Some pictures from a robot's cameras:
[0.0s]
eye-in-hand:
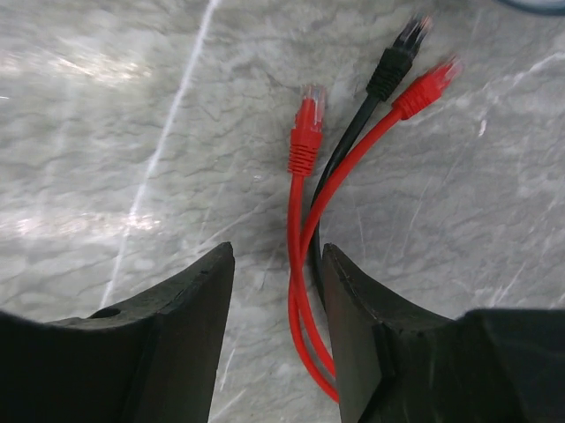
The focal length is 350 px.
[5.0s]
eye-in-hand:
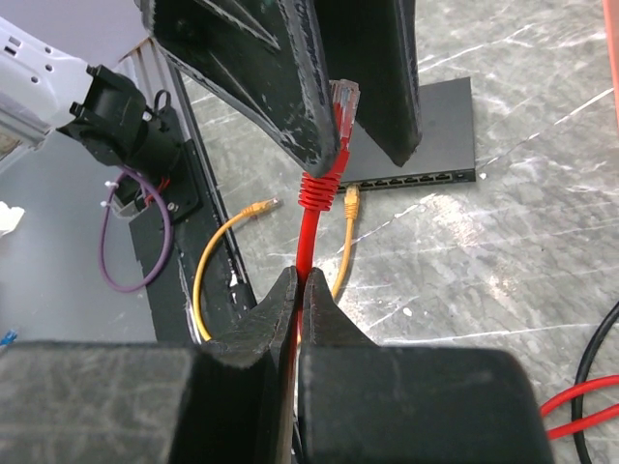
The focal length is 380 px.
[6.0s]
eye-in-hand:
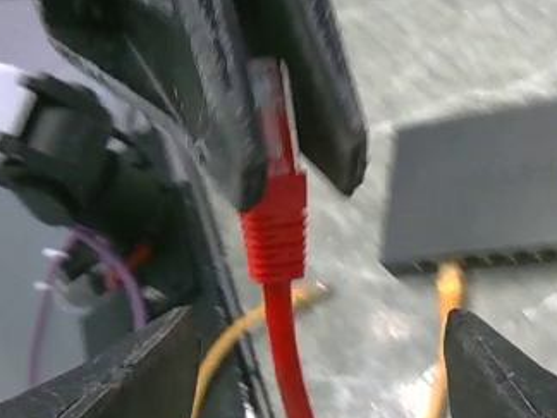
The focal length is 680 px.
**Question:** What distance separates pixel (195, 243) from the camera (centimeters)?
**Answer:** Roughly 53.9cm from the viewpoint.

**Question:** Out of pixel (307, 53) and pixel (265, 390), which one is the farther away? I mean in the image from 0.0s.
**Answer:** Probably pixel (265, 390).

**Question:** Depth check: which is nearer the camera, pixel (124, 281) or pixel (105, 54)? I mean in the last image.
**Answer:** pixel (105, 54)

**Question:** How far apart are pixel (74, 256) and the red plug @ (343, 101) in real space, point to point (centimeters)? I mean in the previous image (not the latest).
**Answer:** Approximately 56.0cm.

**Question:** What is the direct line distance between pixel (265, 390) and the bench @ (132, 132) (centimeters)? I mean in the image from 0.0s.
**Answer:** It comes to 16.9cm.

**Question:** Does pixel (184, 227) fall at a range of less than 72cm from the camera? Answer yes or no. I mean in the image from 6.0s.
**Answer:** yes

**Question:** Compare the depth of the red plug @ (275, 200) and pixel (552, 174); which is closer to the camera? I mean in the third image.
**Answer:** I'd say the red plug @ (275, 200).

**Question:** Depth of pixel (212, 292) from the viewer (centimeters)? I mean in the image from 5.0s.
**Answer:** Looks like 42.5cm.

